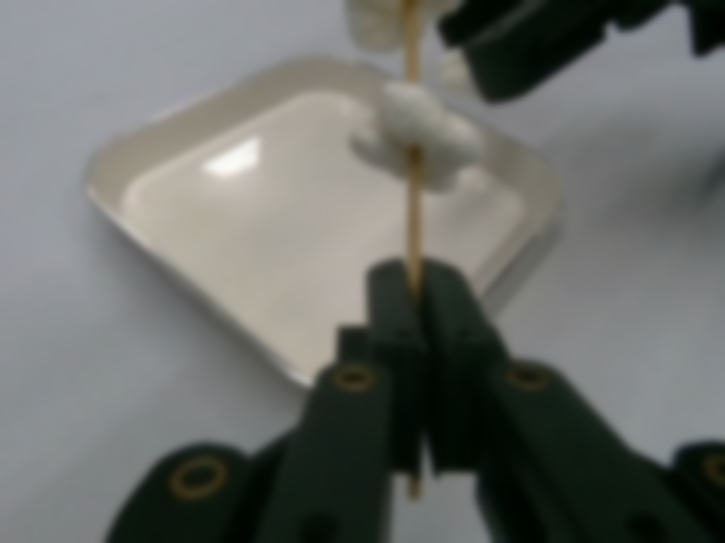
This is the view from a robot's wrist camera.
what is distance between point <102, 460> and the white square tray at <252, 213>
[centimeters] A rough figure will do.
10 centimetres
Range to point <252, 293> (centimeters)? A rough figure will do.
17 centimetres
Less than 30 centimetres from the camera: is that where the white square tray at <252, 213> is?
yes
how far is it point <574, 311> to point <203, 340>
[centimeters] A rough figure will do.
14 centimetres
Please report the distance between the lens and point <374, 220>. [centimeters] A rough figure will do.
20 centimetres
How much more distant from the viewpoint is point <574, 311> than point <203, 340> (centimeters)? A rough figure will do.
3 centimetres
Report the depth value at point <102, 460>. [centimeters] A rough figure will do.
13 centimetres
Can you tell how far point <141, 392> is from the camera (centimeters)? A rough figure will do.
15 centimetres
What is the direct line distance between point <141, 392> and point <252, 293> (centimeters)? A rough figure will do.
5 centimetres
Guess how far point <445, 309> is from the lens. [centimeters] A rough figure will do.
8 centimetres
